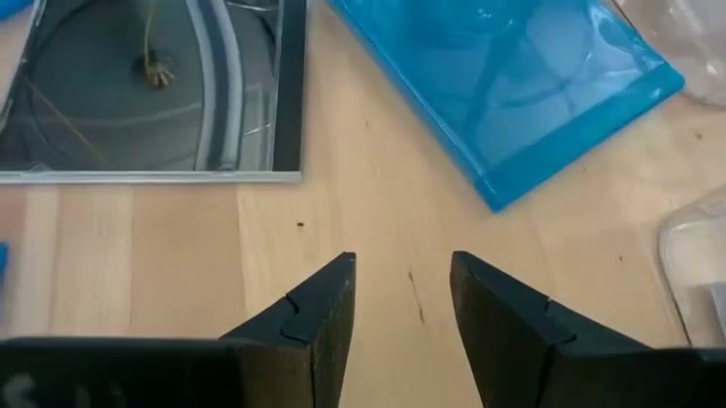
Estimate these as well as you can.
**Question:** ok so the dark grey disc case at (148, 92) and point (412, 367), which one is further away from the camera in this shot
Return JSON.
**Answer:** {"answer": "dark grey disc case at (148, 92)"}

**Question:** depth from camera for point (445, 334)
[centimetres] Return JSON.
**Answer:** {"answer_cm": 15.8}

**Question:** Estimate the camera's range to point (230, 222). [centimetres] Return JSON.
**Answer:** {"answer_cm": 17.1}

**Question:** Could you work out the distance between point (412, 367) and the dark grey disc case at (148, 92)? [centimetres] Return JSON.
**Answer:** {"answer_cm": 18.9}

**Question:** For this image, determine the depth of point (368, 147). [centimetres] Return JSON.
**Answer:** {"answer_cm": 18.7}

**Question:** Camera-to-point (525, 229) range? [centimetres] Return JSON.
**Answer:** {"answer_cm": 17.7}

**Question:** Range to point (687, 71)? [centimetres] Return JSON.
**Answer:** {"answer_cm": 21.4}

